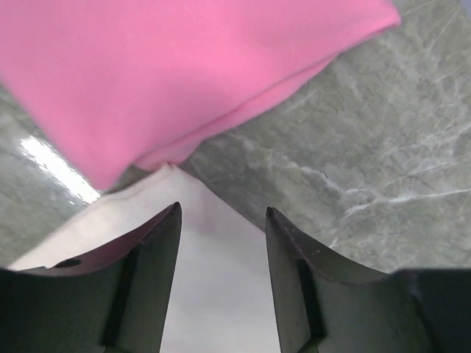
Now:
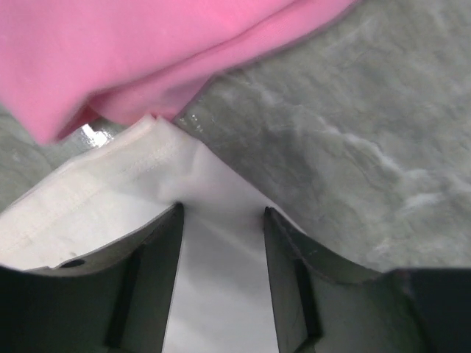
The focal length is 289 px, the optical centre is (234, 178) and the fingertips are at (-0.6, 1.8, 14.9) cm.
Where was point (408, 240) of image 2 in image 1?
[350, 240]
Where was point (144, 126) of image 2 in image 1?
[162, 171]
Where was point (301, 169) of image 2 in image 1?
[273, 193]
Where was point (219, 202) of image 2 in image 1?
[213, 223]
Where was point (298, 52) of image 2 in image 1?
[268, 114]
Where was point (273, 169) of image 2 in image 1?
[254, 195]
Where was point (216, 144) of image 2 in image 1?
[212, 179]
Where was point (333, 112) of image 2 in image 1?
[293, 152]
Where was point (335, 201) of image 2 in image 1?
[298, 214]
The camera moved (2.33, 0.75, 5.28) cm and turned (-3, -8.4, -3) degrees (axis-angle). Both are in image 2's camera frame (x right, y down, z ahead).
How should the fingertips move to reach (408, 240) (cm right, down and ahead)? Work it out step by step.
In image 1: (350, 240)
Lens distortion: small, but the point shifts too little to triangulate reliably
Depth ≈ 16.3 cm
Right of the camera = (x − centre x) × depth ÷ focal length = (408 − 234) × 16.3 ÷ 289 = 9.8 cm
Down from the camera = (y − centre y) × depth ÷ focal length = (240 − 178) × 16.3 ÷ 289 = 3.5 cm
From the fingertips = (right, down, depth) − fingertips = (9.8, 3.5, 16.3) − (-0.6, 1.8, 14.9) = (10.4, 1.7, 1.4) cm
Between the fingers? no
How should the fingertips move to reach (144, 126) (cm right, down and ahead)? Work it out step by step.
In image 1: (162, 171)
Lens distortion: small
With the camera's turn undone = (162, 171) rotated by (3, 8.4, 3) degrees = (206, 154)
Parallax in x = 206 − 144 = 62 px
Pixels from centre = 206 − 234 = -28 px
Depth = (focal length × move right − pixels from centre × move ahead) ÷ parallax = (289 × 2.33 − (-28) × 5.28) ÷ 62 = (673.37 − (-147.84)) ÷ 62 = 821.21 ÷ 62 = 13.2 cm
Right of the camera = (x − centre x) × depth ÷ focal length = (144 − 234) × 13.2 ÷ 289 = -4.1 cm
Down from the camera = (y − centre y) × depth ÷ focal length = (126 − 178) × 13.2 ÷ 289 = -2.4 cm
From the fingertips = (right, down, depth) − fingertips = (-4.1, -2.4, 13.2) − (-0.6, 1.8, 14.9) = (-3.5, -4.2, -1.7) cm
Between the fingers? no
